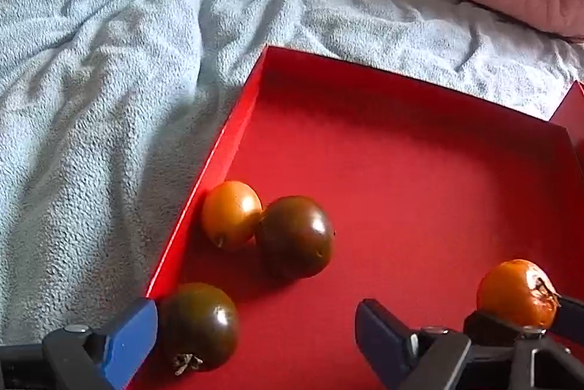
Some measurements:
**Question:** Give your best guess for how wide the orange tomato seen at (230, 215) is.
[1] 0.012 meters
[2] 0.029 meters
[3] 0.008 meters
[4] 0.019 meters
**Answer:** 2

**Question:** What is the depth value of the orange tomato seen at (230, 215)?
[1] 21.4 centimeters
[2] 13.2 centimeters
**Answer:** 1

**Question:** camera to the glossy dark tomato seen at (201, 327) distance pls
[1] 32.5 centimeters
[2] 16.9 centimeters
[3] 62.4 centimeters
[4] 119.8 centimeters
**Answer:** 2

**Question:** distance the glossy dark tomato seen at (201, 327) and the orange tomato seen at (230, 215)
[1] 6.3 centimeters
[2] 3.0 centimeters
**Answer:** 1

